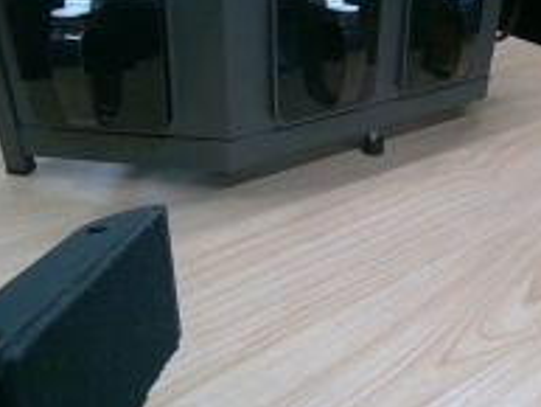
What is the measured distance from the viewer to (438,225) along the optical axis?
38.3cm

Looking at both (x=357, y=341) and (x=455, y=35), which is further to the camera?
(x=455, y=35)

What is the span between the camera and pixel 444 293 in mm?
321

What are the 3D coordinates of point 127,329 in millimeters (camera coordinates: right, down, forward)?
(-18, 17, 85)

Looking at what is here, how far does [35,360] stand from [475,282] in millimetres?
300

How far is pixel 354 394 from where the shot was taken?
0.261 meters

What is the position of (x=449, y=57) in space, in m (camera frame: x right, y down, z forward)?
(0.140, -0.115, 0.460)

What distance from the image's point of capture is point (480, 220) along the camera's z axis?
392 mm

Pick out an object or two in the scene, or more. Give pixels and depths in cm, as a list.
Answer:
- grey rack (242, 51): 36.3 cm

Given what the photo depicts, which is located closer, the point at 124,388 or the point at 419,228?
the point at 124,388

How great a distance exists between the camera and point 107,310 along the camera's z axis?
3.17 inches

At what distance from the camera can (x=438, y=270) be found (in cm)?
34.0

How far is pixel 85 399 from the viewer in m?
0.076

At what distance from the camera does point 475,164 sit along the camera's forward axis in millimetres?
467

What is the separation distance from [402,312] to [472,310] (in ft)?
0.127

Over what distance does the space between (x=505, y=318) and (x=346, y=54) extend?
0.190 metres

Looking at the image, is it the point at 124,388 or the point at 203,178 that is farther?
the point at 203,178

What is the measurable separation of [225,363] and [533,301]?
0.167 meters
